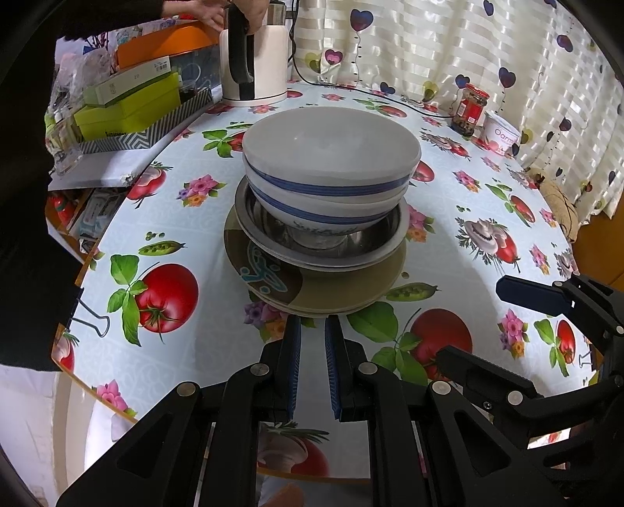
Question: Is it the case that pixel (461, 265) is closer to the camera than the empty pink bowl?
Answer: not in this picture

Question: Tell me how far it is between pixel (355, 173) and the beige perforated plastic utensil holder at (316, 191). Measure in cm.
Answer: no beige perforated plastic utensil holder in this image

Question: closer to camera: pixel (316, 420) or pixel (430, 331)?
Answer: pixel (316, 420)

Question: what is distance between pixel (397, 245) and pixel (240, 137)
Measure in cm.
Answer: 29.9

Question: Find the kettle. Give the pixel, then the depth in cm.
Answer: (254, 58), 31.1 centimeters

